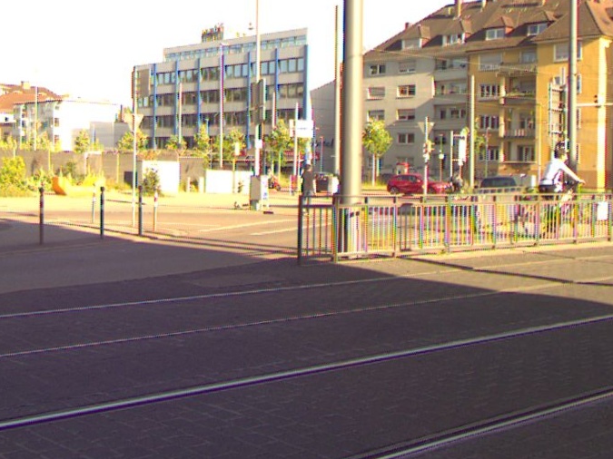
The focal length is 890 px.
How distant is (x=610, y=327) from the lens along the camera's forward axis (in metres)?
8.79

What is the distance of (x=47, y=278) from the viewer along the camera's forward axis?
960cm

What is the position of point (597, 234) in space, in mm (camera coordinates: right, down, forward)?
(5520, 44, 19662)

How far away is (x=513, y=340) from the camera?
25.7 feet

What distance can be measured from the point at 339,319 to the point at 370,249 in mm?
6590

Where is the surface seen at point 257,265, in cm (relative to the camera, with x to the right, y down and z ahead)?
(-68, 45, 1204)

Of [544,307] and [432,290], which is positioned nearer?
[544,307]

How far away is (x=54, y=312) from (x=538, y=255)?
9.35 meters

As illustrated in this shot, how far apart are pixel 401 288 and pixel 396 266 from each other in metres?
2.14

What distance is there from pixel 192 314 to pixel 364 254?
6.07 m

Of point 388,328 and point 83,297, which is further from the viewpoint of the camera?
point 83,297

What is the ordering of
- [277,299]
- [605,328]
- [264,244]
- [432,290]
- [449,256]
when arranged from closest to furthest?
[605,328] → [277,299] → [432,290] → [449,256] → [264,244]

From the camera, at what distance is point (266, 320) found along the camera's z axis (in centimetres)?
795

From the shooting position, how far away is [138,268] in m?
10.8

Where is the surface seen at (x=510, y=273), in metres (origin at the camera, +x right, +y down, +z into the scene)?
(2.47, 0.51, 12.35)

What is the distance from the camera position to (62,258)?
1267 cm

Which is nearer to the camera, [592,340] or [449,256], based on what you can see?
[592,340]

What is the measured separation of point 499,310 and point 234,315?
8.38ft

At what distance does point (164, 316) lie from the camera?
8.04 meters

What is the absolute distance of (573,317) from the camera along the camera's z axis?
30.2ft

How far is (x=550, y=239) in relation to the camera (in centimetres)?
1791

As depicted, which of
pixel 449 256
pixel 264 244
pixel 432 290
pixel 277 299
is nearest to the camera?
pixel 277 299

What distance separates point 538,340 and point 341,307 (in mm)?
1949
